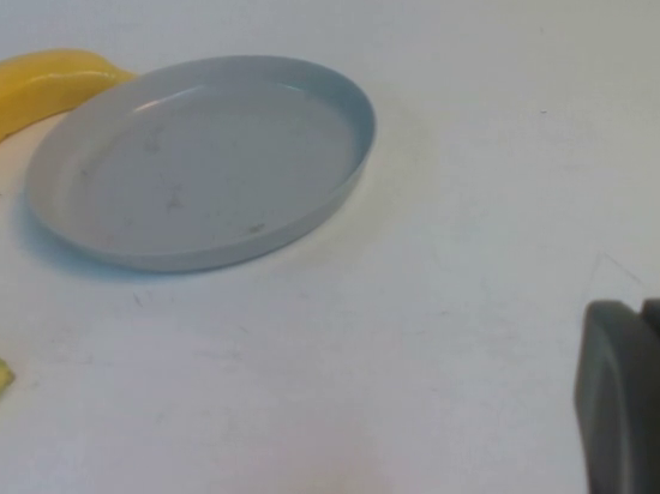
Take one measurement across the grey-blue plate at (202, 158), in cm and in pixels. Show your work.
Physical size ≈ 19.2 cm
Edges: (27, 204), (375, 126)
Size in pixels = √((375 - 27)² + (204 - 126)²) = 357 px
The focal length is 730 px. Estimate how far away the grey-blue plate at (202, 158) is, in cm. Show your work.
Depth = focal length · physical size / size in pixels = 730 · 19.2 / 357 = 39.3 cm
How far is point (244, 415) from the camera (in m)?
0.29
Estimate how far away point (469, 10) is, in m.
0.57
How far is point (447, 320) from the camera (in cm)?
31.7
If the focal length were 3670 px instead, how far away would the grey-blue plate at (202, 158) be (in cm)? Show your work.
Depth = focal length · physical size / size in pixels = 3670 · 19.2 / 357 = 197.4 cm
